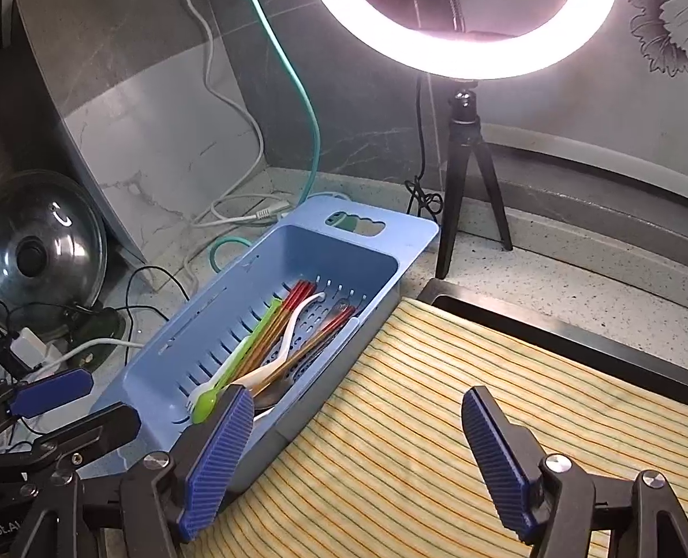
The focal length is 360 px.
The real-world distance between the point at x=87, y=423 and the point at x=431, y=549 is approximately 21.8 cm.
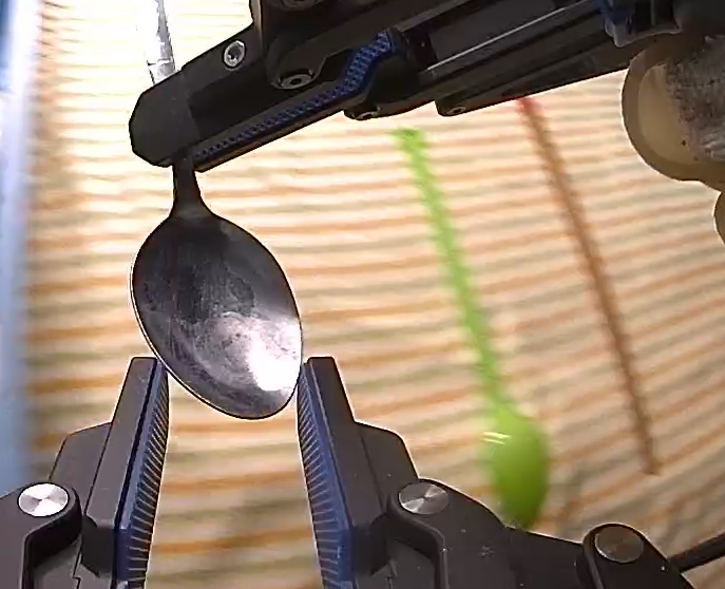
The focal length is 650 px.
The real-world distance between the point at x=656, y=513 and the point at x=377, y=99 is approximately 19.0 cm.
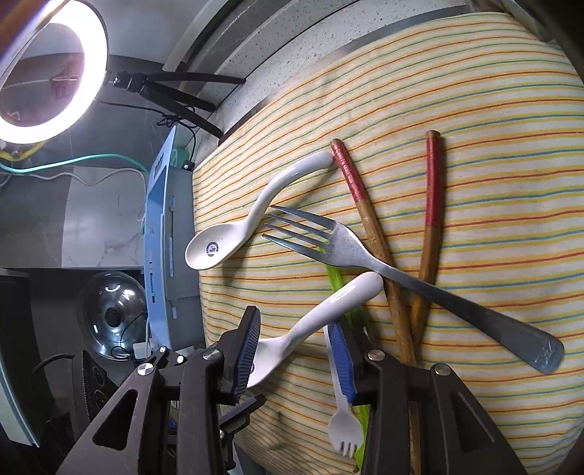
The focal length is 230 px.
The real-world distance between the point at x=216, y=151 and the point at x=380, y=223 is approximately 21.4 cm.
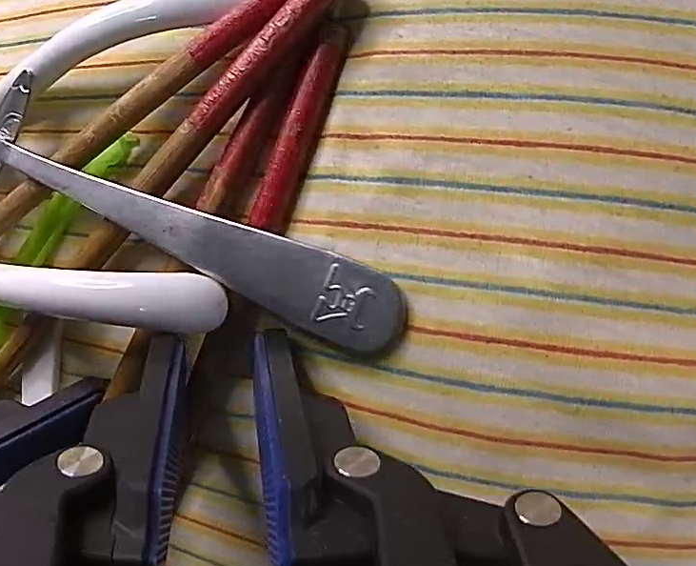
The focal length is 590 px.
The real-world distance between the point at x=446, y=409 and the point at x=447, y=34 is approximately 7.3 cm.
